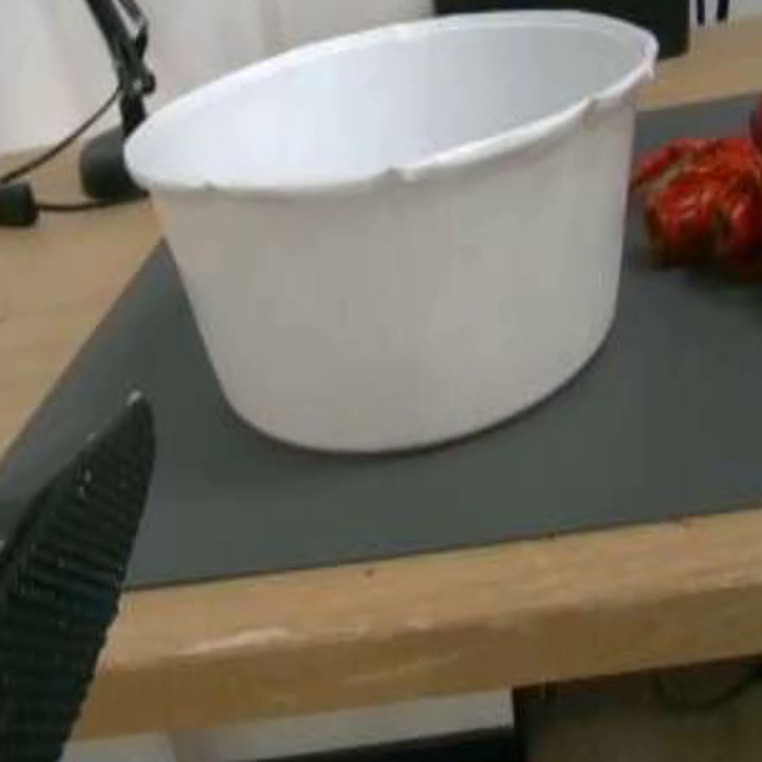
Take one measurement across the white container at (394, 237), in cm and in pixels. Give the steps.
Real size: about 17.6 cm
Edges: (187, 290), (625, 180)
Size in pixels = sqrt((625 - 187)^2 + (290 - 180)^2) = 452 px
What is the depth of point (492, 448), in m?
0.312
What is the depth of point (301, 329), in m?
0.300
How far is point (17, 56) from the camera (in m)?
0.857
